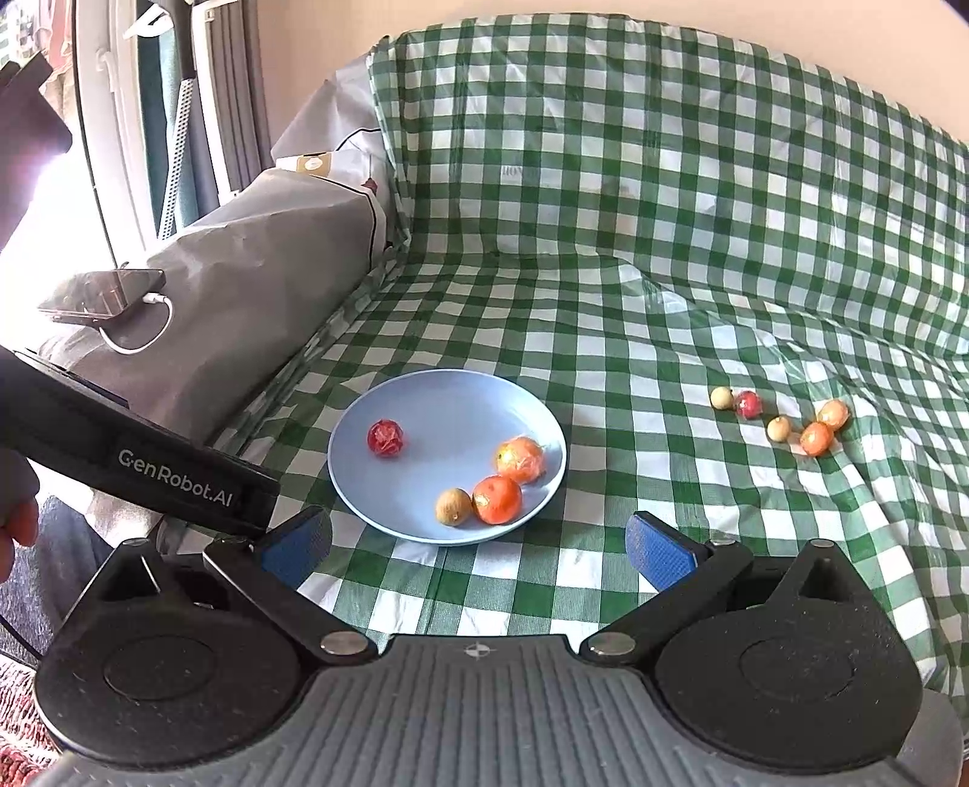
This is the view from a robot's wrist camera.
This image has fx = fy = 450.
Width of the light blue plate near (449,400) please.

19.8 cm

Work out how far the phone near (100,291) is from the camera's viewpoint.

29.4 cm

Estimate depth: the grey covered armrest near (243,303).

39.5 cm

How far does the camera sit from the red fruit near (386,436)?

37.3 cm

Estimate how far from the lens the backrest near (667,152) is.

55.6 cm

